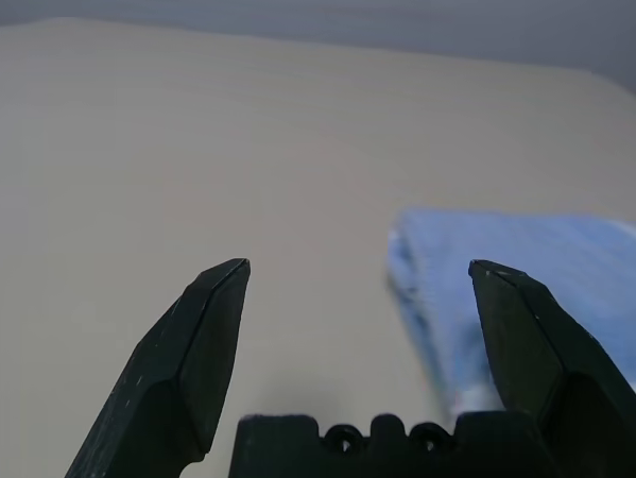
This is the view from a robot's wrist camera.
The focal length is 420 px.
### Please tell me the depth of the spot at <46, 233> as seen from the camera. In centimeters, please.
26.5 centimeters

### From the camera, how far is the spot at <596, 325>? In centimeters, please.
15.7 centimeters

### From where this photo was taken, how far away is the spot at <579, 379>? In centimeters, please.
7.6 centimeters

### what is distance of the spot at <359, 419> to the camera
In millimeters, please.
175 millimeters

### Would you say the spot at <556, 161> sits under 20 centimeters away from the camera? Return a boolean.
false

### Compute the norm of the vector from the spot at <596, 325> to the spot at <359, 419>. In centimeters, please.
9.9 centimeters

